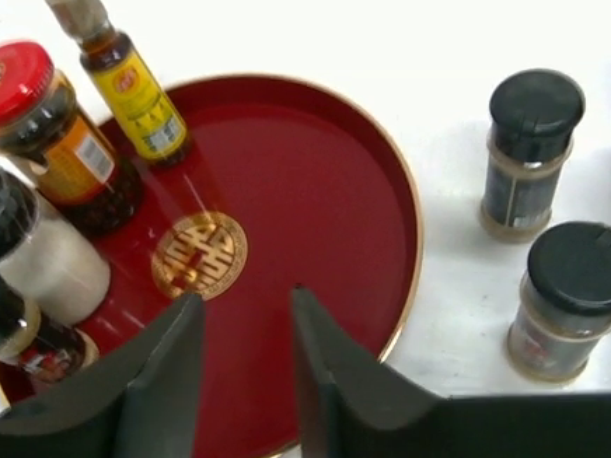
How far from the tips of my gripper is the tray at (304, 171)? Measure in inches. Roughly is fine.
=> 10
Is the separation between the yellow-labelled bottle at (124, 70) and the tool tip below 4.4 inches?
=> no
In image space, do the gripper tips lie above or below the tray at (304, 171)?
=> below
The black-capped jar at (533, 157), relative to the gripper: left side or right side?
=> right
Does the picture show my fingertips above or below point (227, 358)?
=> above
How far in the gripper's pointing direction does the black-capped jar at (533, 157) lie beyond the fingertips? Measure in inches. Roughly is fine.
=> 5
